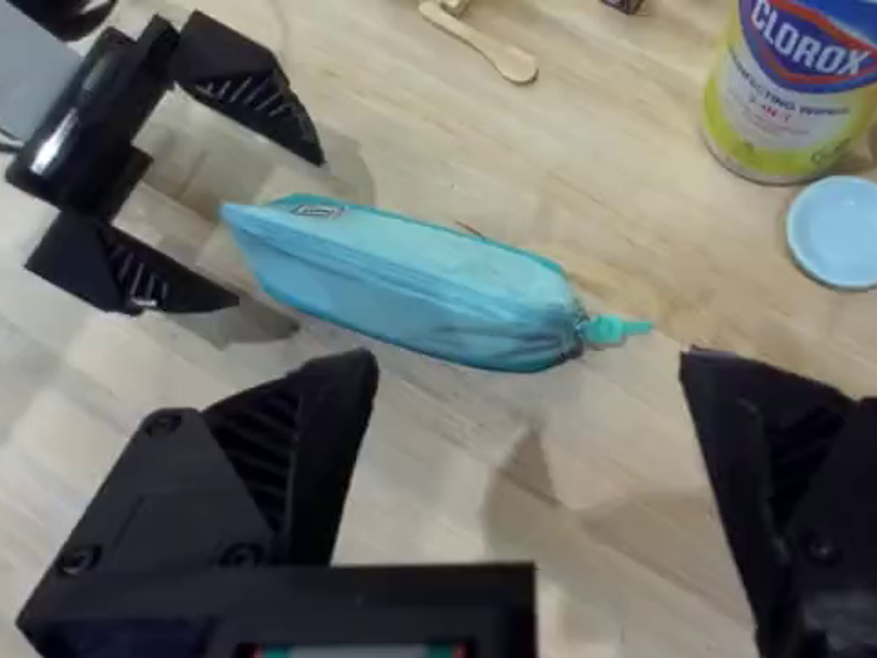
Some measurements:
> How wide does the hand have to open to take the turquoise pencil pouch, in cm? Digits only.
7.7
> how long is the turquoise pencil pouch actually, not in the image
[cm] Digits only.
25.5
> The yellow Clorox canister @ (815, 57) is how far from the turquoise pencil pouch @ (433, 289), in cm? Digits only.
23.5
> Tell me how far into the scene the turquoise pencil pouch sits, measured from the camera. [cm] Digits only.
38.7
